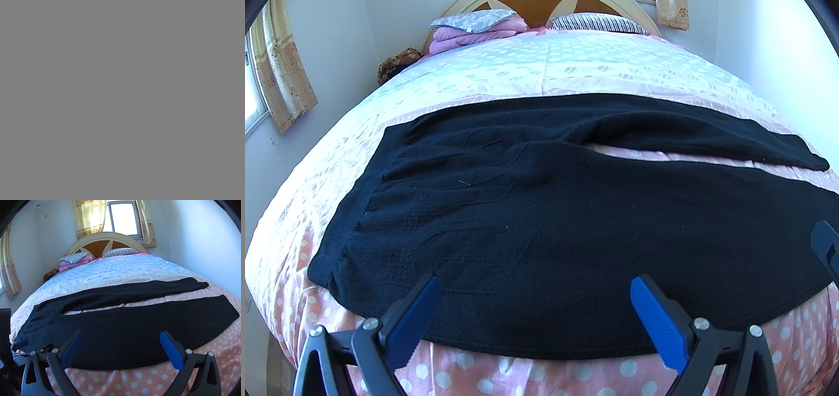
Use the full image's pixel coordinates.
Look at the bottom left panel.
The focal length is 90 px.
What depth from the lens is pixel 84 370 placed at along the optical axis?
11.1 cm

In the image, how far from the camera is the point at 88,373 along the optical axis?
106 mm

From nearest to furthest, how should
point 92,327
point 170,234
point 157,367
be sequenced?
point 157,367 < point 92,327 < point 170,234

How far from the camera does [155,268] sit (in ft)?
1.783

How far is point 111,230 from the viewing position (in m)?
1.476

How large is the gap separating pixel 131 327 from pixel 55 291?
0.549 meters

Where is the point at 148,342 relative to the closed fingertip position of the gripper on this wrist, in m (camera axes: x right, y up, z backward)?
(0.043, -0.026, -0.008)

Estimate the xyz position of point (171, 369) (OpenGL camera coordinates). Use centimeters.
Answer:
(7.2, -9.5, -9.3)

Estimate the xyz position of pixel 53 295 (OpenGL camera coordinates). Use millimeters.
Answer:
(-393, 45, -425)

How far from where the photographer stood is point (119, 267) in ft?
2.247

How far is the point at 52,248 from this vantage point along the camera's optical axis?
1.340 metres

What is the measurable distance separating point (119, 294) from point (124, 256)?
1.190 m

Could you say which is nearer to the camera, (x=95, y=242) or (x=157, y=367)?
(x=157, y=367)

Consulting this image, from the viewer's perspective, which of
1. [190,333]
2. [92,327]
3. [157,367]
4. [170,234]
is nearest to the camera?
[157,367]

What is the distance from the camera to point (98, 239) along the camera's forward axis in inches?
56.81

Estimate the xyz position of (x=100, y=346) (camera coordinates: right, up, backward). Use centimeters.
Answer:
(-3.6, -7.2, -14.3)

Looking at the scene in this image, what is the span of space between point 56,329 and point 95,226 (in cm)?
198.6

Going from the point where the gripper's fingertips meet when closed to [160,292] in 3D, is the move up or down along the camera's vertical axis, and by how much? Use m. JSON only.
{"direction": "up", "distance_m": 0.070}

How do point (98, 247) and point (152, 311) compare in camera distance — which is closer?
point (152, 311)

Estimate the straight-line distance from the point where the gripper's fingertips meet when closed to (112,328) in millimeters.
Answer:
47

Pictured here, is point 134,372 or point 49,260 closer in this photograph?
point 134,372

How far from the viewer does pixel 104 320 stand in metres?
0.193

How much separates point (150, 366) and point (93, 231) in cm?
209.6

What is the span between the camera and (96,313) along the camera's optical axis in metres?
0.213

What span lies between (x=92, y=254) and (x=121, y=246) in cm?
59.2

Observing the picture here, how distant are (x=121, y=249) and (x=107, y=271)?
3.491 feet

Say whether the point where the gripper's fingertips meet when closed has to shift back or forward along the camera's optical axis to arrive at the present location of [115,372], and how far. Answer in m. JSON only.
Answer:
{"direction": "back", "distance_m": 0.023}
